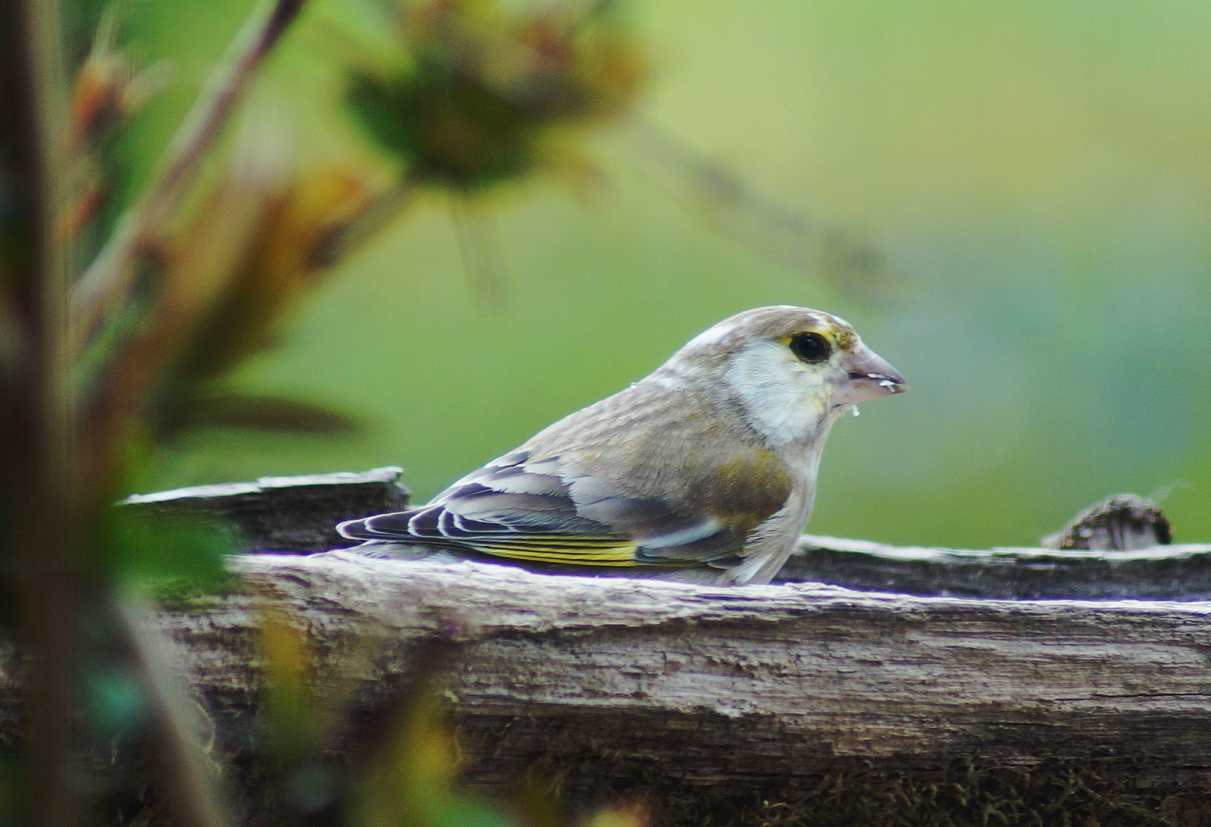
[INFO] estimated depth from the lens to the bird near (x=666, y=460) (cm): 33.4
